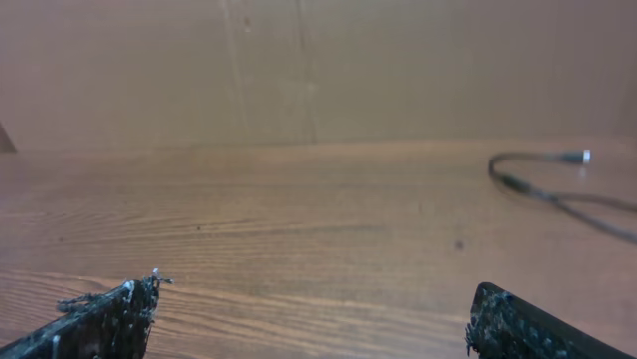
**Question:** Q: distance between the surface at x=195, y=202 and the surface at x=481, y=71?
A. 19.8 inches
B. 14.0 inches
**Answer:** A

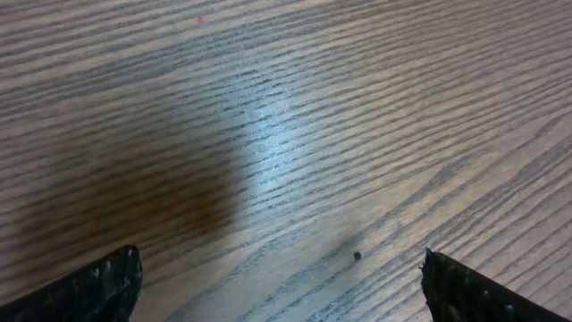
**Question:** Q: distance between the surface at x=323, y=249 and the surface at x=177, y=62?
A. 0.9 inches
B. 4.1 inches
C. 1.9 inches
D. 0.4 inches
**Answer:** B

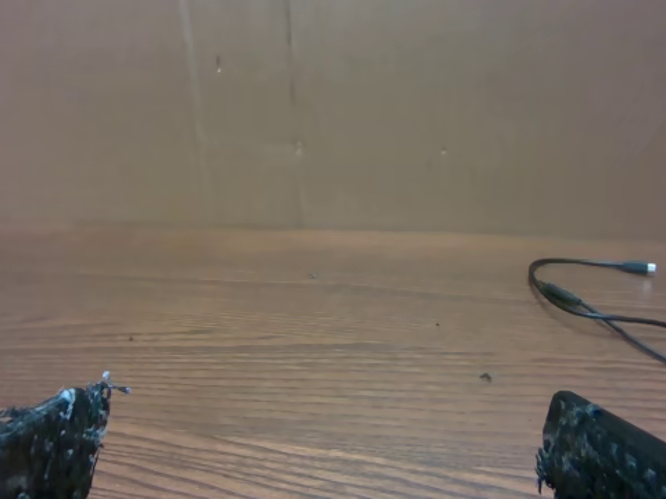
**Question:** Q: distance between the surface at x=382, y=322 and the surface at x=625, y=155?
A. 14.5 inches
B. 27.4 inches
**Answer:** A

